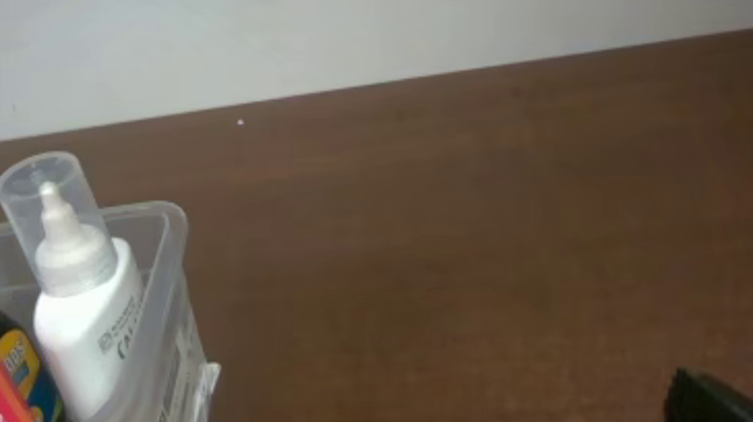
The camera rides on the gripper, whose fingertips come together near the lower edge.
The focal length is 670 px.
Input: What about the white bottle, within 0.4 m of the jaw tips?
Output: Yes
